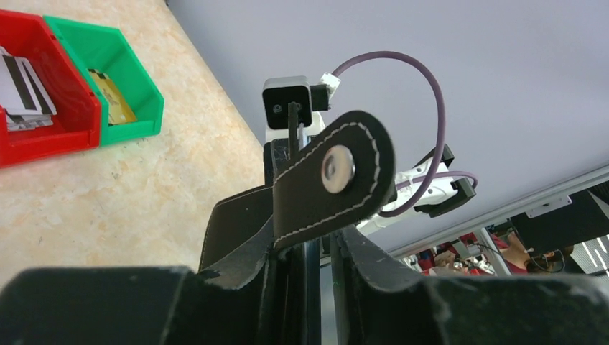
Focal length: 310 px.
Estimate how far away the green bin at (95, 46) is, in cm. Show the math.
Actual span ≈ 18.4 cm
Opposite edges: (88, 24), (138, 137)
Span in the image = sqrt((138 - 88)^2 + (137 - 24)^2) = 124 px
Distance from the camera = focal length * actual span / span in the image = 310 * 18.4 / 124 = 46.0 cm
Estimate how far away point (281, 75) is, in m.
0.892
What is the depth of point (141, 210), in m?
0.490
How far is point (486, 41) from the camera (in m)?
0.727
